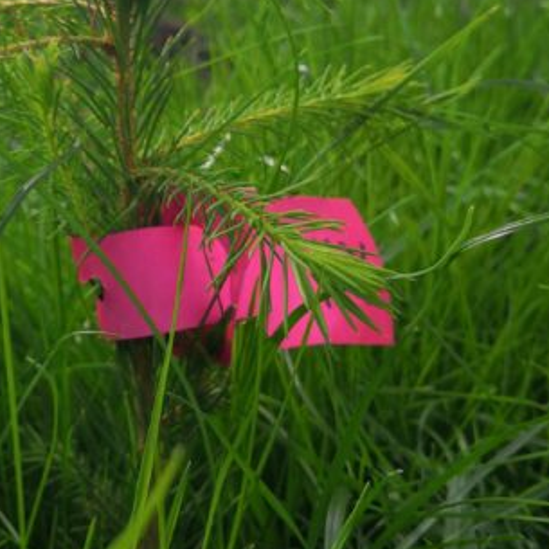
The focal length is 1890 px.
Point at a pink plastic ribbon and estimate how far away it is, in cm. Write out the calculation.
Location: (231, 278)
Edges: (80, 274), (386, 290)
Size in pixels = sqrt((386 - 80)^2 + (290 - 274)^2) = 306 px
Actual size ≈ 7.5 cm
Distance from the camera = focal length * actual size / size in pixels = 1890 * 7.5 / 306 = 46.3 cm
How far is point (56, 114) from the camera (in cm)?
48.5
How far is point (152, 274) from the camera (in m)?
0.458
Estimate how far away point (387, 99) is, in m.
0.496
